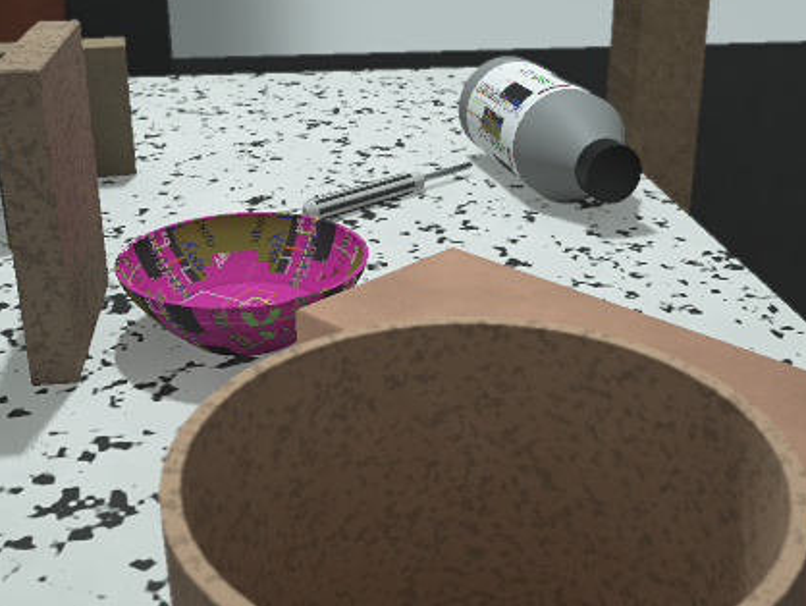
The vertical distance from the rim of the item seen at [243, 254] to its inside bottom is 2.5 centimetres.
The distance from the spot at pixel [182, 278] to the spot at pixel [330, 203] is 11.7 centimetres.
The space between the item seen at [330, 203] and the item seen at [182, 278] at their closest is 7.3 centimetres.
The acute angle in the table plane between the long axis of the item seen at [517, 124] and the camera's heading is 17 deg.
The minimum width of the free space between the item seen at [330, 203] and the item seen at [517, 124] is 1.1 centimetres.
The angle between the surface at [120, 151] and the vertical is 13 deg.
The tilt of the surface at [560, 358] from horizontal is 89 deg.
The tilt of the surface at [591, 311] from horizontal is 0 deg.
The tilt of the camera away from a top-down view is 65 deg.
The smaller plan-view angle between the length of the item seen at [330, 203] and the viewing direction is 48 deg.
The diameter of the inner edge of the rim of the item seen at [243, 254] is 9.4 centimetres.
